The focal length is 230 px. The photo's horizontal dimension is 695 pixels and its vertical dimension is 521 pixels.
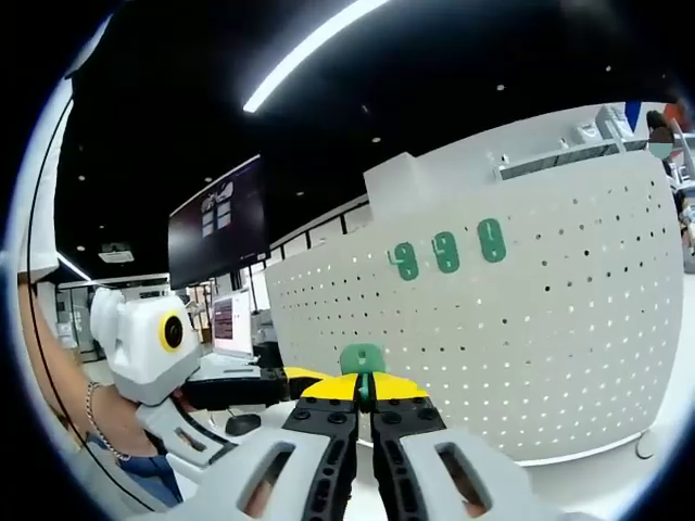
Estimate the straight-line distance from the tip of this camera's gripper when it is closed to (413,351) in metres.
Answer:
0.163

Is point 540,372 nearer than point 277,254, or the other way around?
point 540,372

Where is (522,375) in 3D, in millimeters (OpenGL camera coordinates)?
(179, -120, -186)

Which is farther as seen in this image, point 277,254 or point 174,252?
point 277,254

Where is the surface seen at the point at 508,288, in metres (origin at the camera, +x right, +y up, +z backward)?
(0.151, -0.022, -0.199)

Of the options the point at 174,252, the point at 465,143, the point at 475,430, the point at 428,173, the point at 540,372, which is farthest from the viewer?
the point at 428,173

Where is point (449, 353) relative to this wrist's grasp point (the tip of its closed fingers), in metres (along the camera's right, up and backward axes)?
(0.093, -0.047, -0.115)

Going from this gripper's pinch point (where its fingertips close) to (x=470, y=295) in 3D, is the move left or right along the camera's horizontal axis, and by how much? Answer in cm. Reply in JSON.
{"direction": "right", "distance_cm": 10.7}

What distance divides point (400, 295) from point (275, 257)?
214.08 inches

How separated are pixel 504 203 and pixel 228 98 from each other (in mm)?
2506

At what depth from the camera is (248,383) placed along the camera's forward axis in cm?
15.3

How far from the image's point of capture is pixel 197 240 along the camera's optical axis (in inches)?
27.79

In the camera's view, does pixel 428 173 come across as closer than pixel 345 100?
No

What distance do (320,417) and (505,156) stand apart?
236.6cm

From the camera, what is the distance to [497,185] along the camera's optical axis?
19.8cm

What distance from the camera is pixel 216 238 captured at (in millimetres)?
673

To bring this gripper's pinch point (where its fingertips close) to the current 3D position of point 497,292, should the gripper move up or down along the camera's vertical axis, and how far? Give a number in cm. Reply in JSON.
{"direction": "up", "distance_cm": 2.8}

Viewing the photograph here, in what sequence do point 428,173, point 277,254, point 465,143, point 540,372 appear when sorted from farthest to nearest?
point 277,254, point 428,173, point 465,143, point 540,372

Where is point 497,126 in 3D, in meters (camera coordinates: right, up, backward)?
(1.713, 1.746, -2.093)

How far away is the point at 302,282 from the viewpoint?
0.398 meters

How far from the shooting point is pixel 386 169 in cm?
291.4

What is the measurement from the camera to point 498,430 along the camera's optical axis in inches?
7.70

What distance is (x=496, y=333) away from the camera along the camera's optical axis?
208 mm

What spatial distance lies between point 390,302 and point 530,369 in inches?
7.66

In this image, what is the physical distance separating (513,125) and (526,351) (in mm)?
2921

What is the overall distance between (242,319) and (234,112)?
2220 millimetres

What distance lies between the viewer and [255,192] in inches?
24.94
